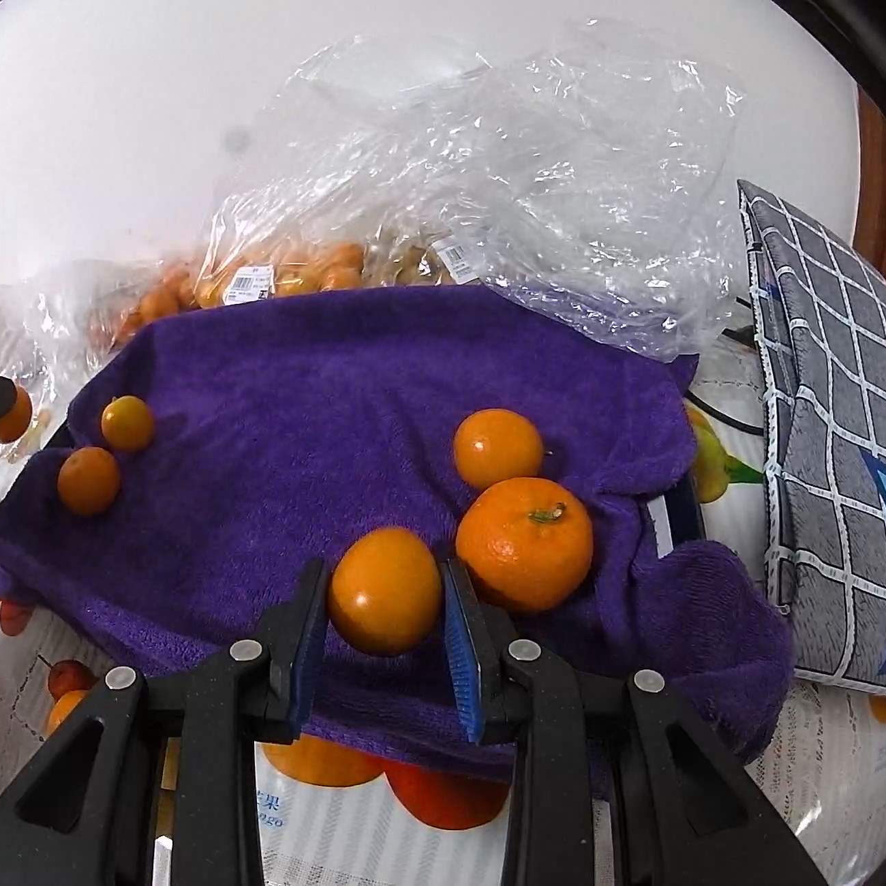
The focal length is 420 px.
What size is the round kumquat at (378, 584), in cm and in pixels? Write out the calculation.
Actual size: about 3.1 cm
Opposite edges: (347, 551), (426, 636)
Size in pixels = sqrt((426 - 347)^2 + (636 - 551)^2) = 116 px
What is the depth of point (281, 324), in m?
0.249
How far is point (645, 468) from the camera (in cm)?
12.5
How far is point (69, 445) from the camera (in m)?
0.213
